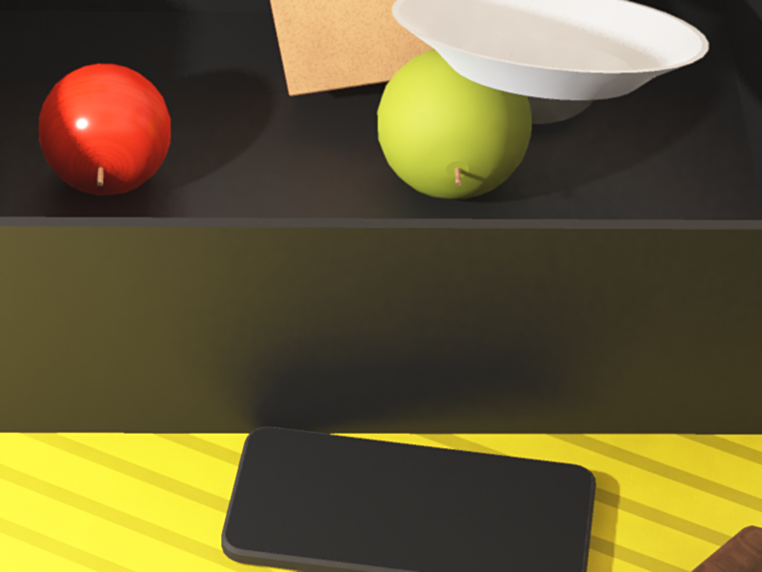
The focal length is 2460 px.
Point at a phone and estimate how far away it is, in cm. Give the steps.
Location: (403, 507)
Edge pixels: (232, 492), (589, 535)
Span in pixels = √((589 - 232)² + (535 - 492)²) = 360 px
True span ≈ 14.9 cm
Distance from the camera = focal length · true span / span in pixels = 2460 · 14.9 / 360 = 101.8 cm
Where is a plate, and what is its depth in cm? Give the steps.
Location: (553, 43)
Edge pixels: (436, 50), (707, 50)
Span in pixels = 707 - 436 = 271 px
True span ≈ 12.3 cm
Distance from the camera = focal length · true span / span in pixels = 2460 · 12.3 / 271 = 111.7 cm
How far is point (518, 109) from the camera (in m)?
1.134
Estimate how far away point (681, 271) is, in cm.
99.9
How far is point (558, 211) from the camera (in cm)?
116.5
